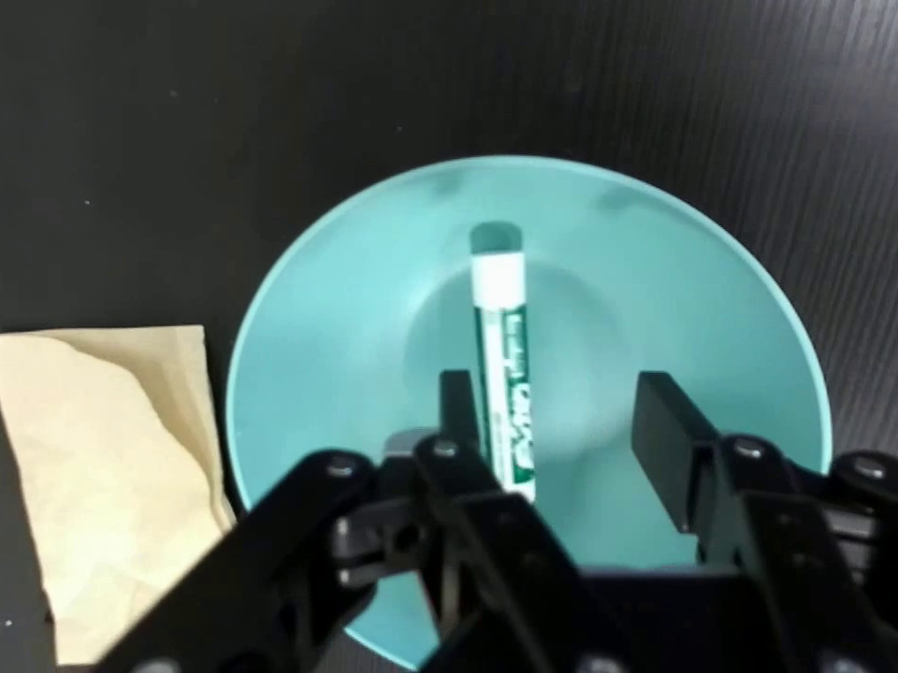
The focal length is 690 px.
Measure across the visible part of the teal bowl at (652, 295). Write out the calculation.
Real size: about 17.4 cm
Edges: (250, 306), (828, 407)
Size in the image = sqrt((828 - 250)^2 + (407 - 306)^2) = 587 px
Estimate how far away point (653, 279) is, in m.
0.233
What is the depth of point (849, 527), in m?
0.115
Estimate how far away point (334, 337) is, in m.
0.263
